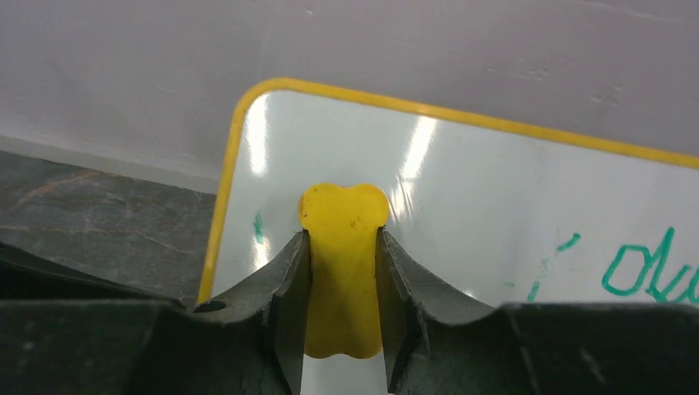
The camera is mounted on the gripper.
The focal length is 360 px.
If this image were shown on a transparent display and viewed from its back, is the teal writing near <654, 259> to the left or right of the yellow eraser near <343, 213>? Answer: left
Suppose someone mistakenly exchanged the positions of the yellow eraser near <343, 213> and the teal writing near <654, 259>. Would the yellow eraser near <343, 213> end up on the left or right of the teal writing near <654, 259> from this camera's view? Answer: right
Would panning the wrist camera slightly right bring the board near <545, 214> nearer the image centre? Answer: yes
